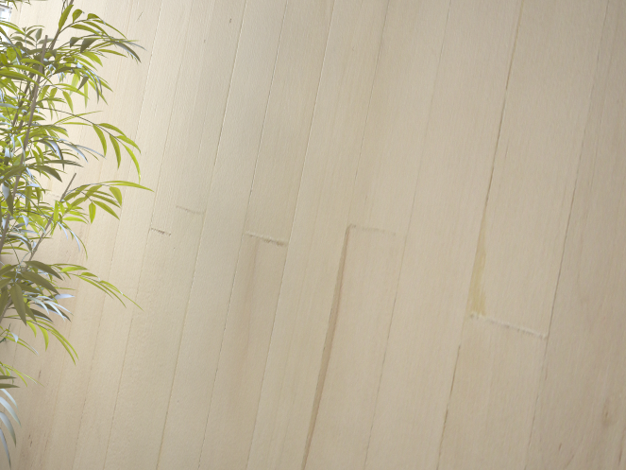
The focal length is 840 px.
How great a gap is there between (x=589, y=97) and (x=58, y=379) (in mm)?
1998

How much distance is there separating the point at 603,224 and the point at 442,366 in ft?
1.40

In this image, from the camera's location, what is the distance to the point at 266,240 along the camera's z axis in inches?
81.1

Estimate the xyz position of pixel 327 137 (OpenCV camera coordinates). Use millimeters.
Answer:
(33, -227, 1937)

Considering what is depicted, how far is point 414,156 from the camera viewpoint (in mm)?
1730

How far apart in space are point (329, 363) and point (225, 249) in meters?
0.49

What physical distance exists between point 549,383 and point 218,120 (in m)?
1.20

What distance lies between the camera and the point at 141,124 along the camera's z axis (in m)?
2.57

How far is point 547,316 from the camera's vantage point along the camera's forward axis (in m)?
1.46

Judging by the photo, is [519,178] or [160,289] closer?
[519,178]

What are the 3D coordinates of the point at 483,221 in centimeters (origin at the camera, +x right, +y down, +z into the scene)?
(33, -3, 158)

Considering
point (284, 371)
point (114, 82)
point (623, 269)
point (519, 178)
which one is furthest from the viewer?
point (114, 82)

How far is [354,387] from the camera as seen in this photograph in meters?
1.79

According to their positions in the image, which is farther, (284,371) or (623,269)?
(284,371)

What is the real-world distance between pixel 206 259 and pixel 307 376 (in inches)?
19.7

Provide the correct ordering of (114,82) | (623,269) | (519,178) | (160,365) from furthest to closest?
(114,82) > (160,365) > (519,178) > (623,269)

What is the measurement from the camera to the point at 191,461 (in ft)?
7.18

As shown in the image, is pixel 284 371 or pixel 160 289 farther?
pixel 160 289

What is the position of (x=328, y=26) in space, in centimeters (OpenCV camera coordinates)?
(4, -50, 198)

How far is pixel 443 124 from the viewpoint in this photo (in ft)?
5.51

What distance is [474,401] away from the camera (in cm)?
156

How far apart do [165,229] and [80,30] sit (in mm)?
986

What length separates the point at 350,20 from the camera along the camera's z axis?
6.29ft
